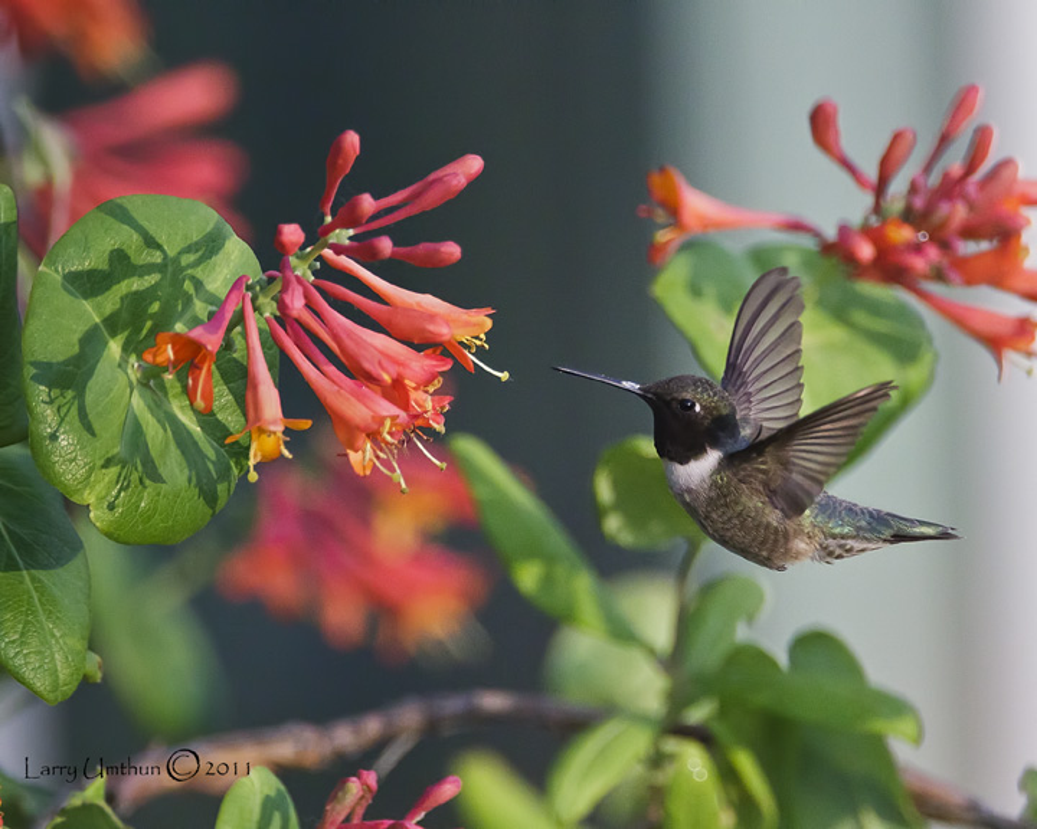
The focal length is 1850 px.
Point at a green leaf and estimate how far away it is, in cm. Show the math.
Position in the image: (107, 377)
Edge pixels: (133, 196), (136, 541)
Size in the image = sqrt((136 - 133)^2 + (541 - 196)^2) = 345 px
Physical size: about 6.5 cm
Depth = focal length * physical size / size in the image = 1850 * 6.5 / 345 = 34.9 cm
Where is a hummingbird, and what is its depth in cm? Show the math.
Position in the image: (768, 444)
Edge pixels: (728, 351), (840, 556)
Size in the image = sqrt((840 - 728)^2 + (556 - 351)^2) = 234 px
Physical size: about 5.1 cm
Depth = focal length * physical size / size in the image = 1850 * 5.1 / 234 = 40.3 cm
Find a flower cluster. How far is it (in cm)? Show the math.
Position in the image: (339, 344)
Edge pixels: (249, 477), (480, 160)
Size in the image = sqrt((480 - 249)^2 + (477 - 160)^2) = 392 px
Physical size: about 7.5 cm
Depth = focal length * physical size / size in the image = 1850 * 7.5 / 392 = 35.4 cm
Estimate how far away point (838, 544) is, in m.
0.422
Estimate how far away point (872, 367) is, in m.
0.439
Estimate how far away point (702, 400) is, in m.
0.393
